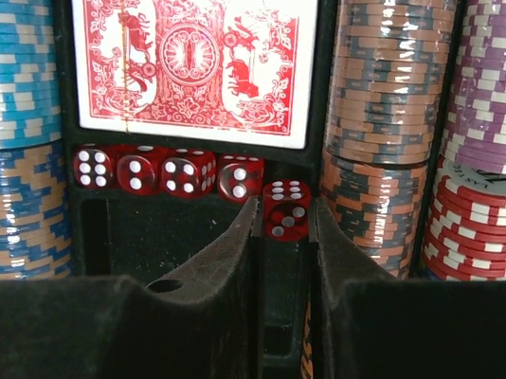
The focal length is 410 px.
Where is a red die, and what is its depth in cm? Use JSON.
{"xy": [285, 194], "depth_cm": 15.4}
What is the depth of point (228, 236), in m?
0.104
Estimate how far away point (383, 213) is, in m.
0.143
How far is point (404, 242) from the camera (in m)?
0.151
